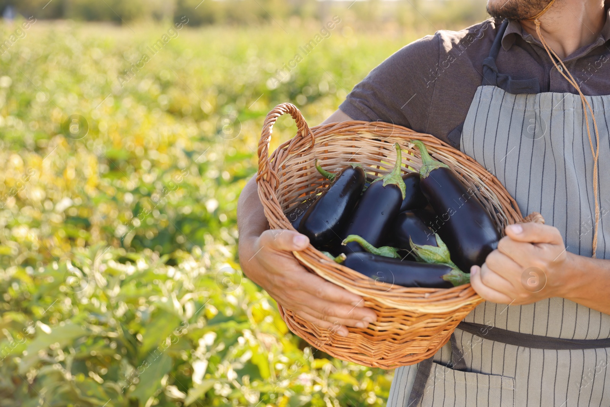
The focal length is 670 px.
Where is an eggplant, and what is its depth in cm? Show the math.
Location: (457, 213)
Endpoints: (416, 140), (484, 262)
Apparent size = sqrt((484 - 416)^2 + (262 - 140)^2) = 140 px
Actual size ≈ 18.4 cm
Depth = focal length * actual size / apparent size = 670 * 18.4 / 140 = 88.1 cm
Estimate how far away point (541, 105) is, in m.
0.93
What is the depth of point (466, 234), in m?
0.86
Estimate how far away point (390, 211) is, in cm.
91.6
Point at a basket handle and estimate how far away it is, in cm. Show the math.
Location: (267, 134)
Endpoints: (257, 180), (296, 106)
Apparent size = sqrt((296 - 257)^2 + (180 - 106)^2) = 84 px
Actual size ≈ 11.1 cm
Depth = focal length * actual size / apparent size = 670 * 11.1 / 84 = 88.5 cm
